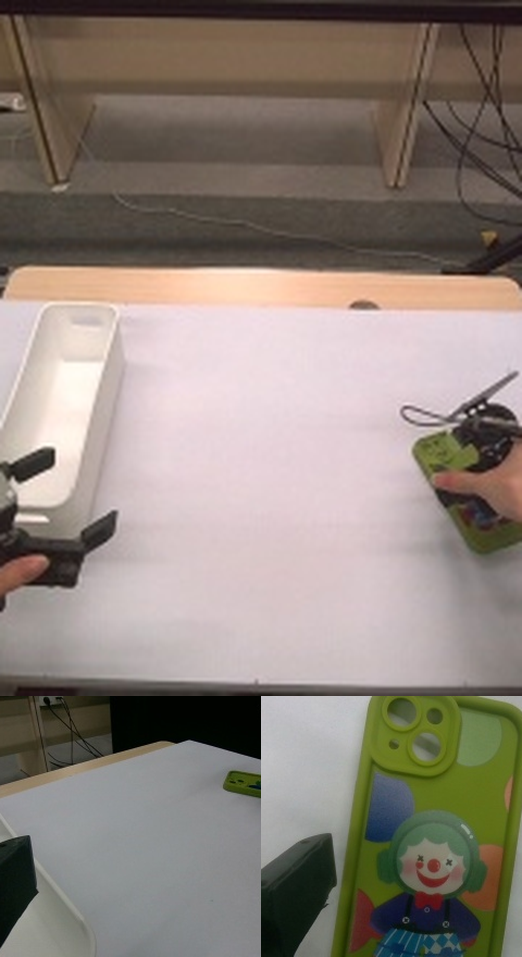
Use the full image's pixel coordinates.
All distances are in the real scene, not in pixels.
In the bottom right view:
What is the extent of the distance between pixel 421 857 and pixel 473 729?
63mm

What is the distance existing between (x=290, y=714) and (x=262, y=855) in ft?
0.22

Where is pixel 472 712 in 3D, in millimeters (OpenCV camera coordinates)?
(37, -52, 104)

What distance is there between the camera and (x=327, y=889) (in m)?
0.08

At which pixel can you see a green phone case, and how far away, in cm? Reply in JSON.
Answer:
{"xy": [439, 839], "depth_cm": 10.4}

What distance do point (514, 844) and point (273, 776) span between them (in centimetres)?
11.7

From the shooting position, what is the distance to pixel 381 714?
0.10m

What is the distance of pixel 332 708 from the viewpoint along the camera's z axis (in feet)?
0.39

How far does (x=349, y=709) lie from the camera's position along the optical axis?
117mm

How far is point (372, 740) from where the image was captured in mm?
103

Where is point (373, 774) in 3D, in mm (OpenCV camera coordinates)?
(-7, -23, 105)

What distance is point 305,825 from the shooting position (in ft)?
0.39

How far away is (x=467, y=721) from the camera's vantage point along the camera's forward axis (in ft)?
0.34

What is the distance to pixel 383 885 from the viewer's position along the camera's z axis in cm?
10.5
